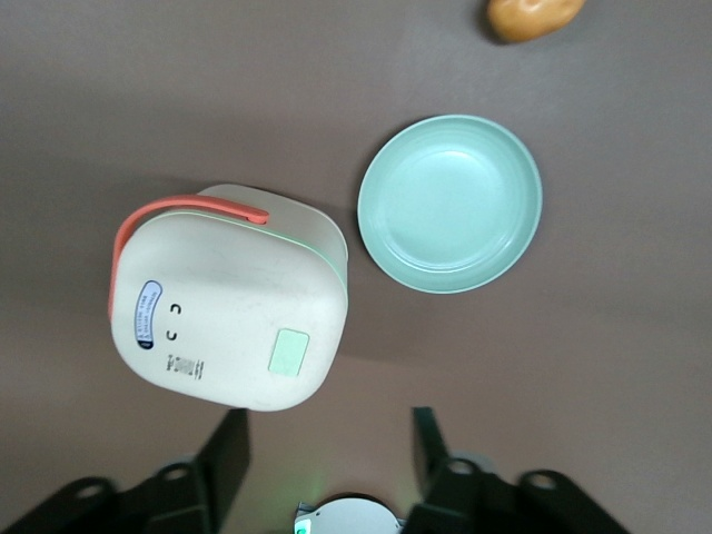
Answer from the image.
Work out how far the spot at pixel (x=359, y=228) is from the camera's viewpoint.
From the lens, the spot at pixel (x=359, y=228) is about 47.7 centimetres away.

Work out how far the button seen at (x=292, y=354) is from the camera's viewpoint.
From the lens, the button seen at (x=292, y=354) is about 35.1 centimetres away.

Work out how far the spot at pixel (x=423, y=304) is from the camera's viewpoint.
From the lens, the spot at pixel (x=423, y=304) is about 53.5 centimetres away.

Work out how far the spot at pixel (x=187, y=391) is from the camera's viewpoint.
From the lens, the spot at pixel (x=187, y=391) is about 37.1 centimetres away.

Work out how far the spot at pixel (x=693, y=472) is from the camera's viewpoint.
From the lens, the spot at pixel (x=693, y=472) is about 63.6 centimetres away.

